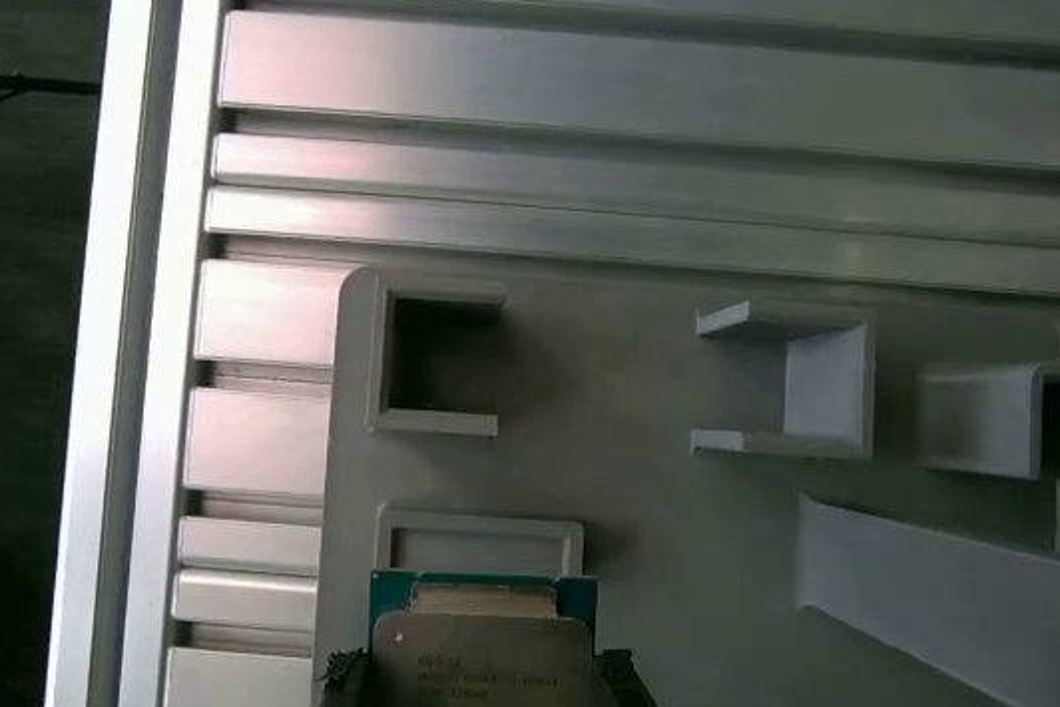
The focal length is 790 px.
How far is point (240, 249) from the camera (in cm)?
25.0
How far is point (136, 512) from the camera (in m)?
0.243
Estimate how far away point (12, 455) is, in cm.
108.4
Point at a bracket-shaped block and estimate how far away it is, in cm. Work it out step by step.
Pixel: (825, 341)
Opposite edges: (781, 454), (787, 305)
Size in the image = √((787 − 781)² + (454 − 305)²) = 149 px
True size ≈ 3.7 cm
Distance from the camera = focal length × true size / size in the image = 790 × 3.7 / 149 = 19.6 cm
